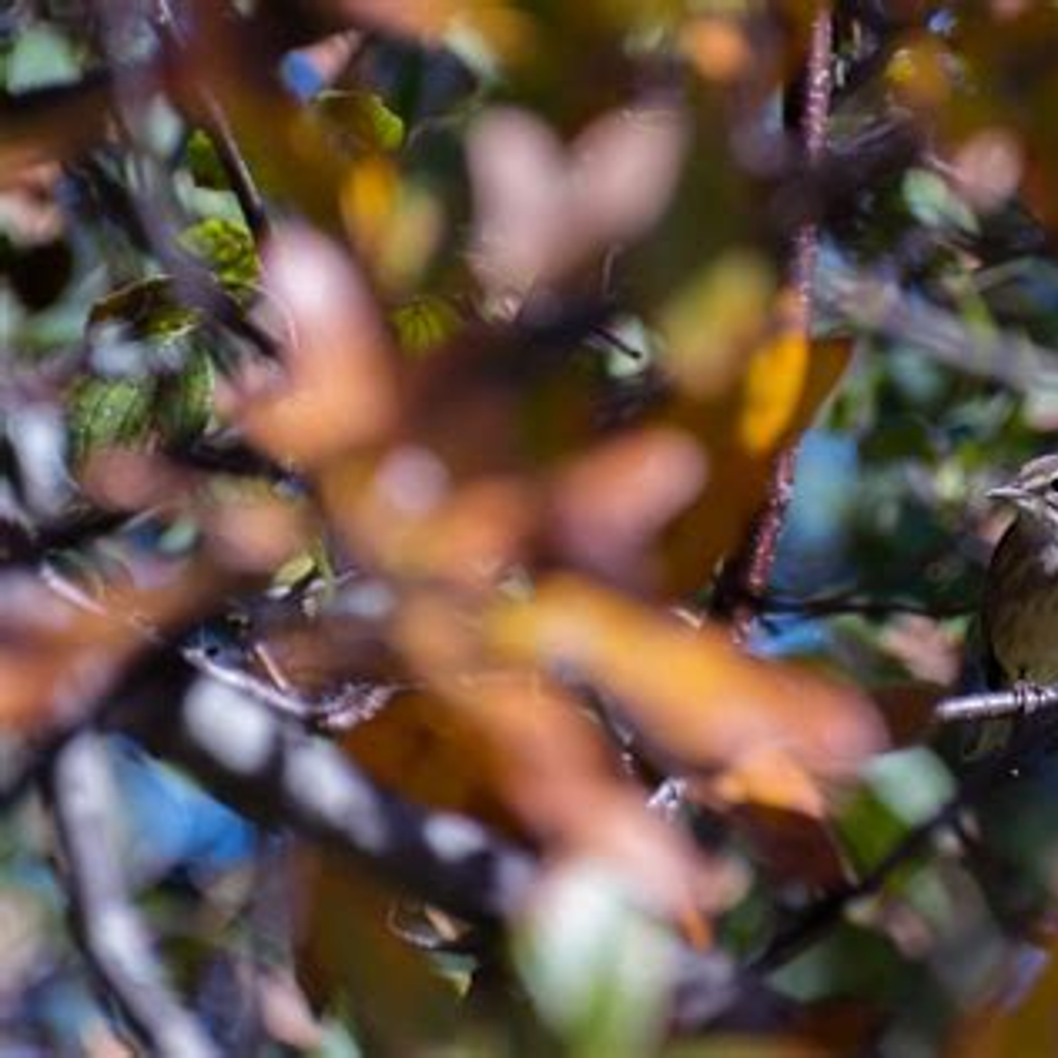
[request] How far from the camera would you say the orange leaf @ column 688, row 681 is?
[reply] It's 0.765 meters away.
